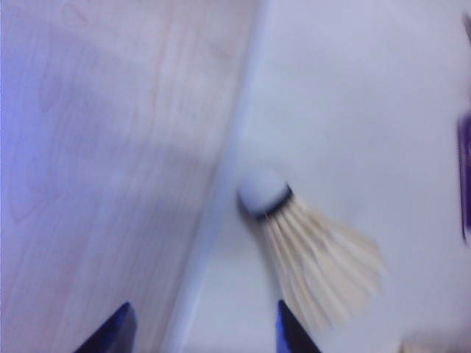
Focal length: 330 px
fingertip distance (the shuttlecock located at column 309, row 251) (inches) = 4
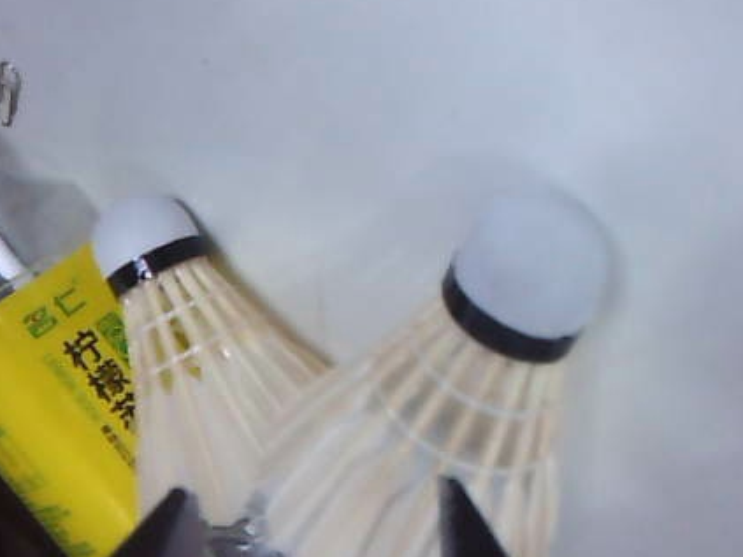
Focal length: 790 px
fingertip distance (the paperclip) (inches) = 8
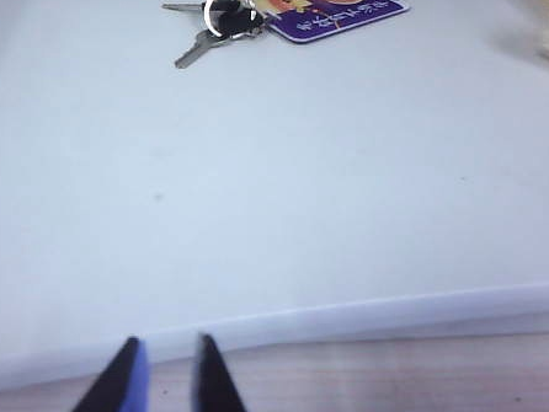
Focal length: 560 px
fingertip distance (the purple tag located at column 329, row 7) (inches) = 13
